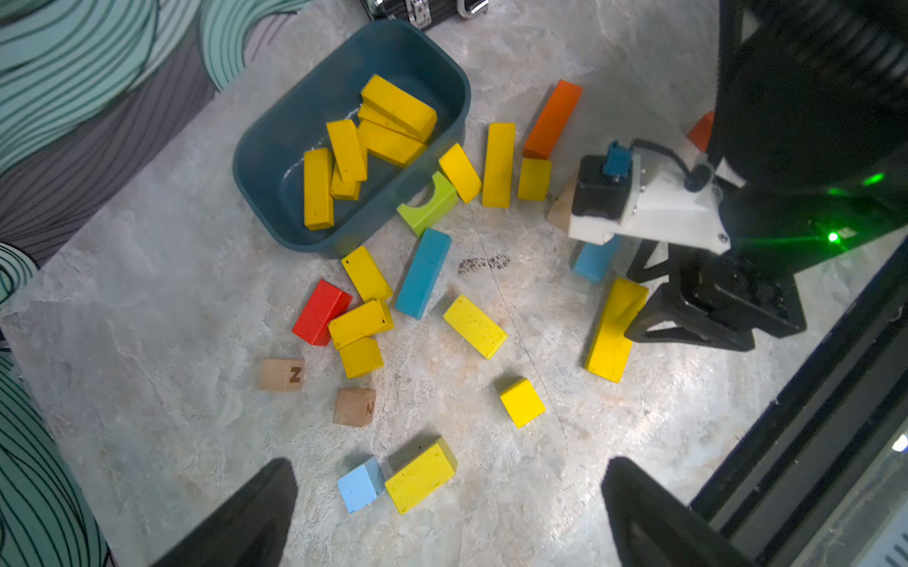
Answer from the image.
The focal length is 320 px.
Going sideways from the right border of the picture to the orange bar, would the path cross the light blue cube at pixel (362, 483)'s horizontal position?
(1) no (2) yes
1

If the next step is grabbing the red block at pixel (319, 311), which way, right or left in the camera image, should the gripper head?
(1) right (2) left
2

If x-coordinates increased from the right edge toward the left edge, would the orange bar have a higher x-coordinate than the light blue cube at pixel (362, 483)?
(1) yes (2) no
2

